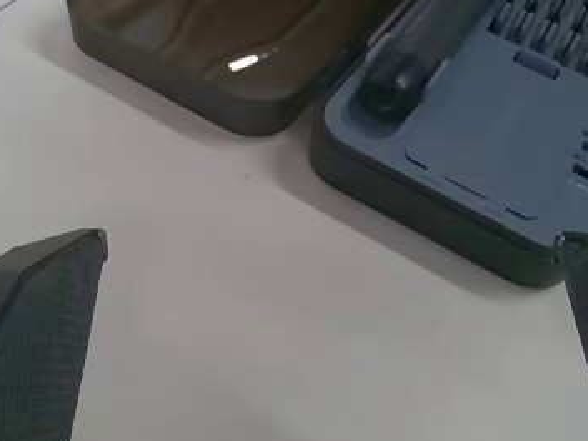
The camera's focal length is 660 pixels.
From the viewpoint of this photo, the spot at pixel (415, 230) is 18 cm away.
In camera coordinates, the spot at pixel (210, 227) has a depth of 18 cm.
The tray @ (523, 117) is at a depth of 19 cm.
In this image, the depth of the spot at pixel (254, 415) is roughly 14 cm.
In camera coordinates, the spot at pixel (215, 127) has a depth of 20 cm.
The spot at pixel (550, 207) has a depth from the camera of 17 cm.
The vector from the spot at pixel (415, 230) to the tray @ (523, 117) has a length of 5 cm.
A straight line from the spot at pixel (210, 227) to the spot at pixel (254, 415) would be 5 cm long.
